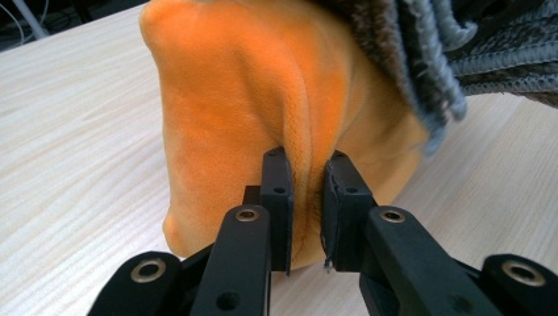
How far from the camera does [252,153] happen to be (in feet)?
0.33

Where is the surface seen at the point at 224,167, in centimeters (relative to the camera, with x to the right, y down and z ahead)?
(-2.0, 0.3, 10.3)

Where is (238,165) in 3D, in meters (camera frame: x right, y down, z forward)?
(-0.014, 0.002, 0.102)

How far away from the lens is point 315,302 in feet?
0.48

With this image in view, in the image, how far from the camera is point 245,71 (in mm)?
109

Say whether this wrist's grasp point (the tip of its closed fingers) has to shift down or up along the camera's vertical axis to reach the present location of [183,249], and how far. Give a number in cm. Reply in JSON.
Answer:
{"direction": "down", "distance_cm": 3.7}

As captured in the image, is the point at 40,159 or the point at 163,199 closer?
the point at 163,199

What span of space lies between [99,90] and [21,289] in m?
0.17

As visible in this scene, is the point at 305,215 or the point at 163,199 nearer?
the point at 305,215

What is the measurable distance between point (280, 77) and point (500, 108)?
23.8 centimetres

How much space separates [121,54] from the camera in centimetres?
29.7

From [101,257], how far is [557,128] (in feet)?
1.09

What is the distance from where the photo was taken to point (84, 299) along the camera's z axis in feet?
0.49

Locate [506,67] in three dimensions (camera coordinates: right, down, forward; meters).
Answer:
(0.074, -0.029, 0.092)

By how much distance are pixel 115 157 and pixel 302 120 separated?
0.17m

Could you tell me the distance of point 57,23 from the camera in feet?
5.44

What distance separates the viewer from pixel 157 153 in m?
0.21

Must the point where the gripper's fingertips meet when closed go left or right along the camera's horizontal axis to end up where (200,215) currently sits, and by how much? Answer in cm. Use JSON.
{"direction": "left", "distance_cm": 4.1}

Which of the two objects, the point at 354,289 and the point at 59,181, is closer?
the point at 354,289

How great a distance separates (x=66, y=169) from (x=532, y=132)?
34.9 cm

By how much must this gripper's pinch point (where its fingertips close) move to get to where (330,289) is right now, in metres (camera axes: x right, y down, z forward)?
(0.018, 0.061, 0.036)

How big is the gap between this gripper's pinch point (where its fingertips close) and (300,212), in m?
0.02

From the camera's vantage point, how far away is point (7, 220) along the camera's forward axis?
0.582ft

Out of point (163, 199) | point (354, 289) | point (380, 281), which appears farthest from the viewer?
point (163, 199)

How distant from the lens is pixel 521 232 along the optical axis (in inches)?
6.61

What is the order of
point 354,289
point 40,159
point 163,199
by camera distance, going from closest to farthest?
point 354,289
point 163,199
point 40,159

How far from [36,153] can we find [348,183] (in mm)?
240
